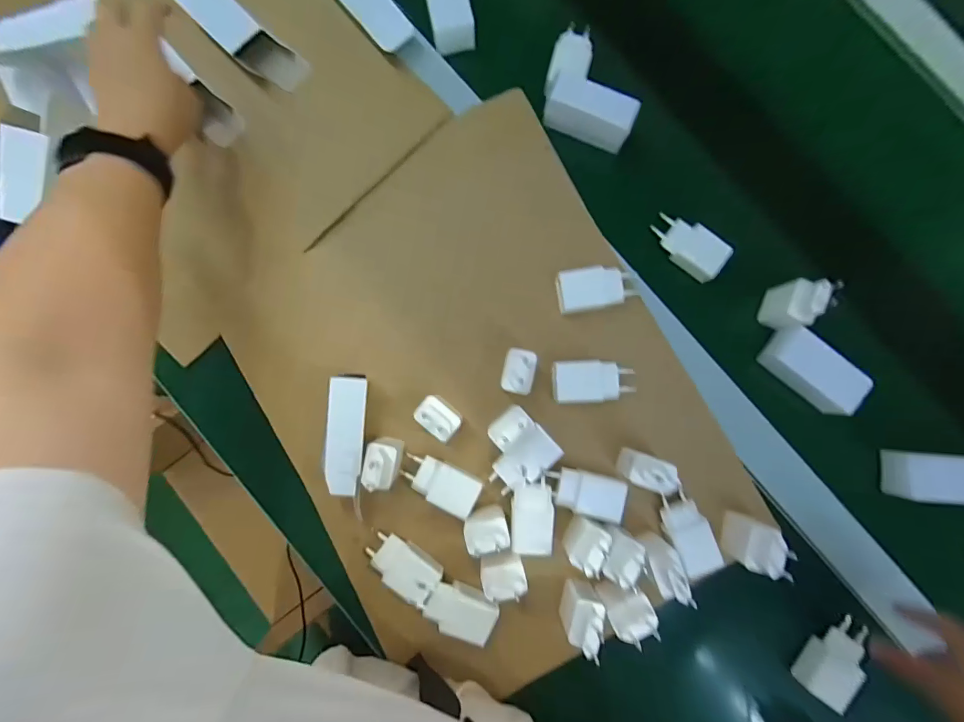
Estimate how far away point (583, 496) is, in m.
0.385
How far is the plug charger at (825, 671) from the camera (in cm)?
39.4
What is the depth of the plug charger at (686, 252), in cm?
43.1
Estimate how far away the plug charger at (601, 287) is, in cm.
40.3
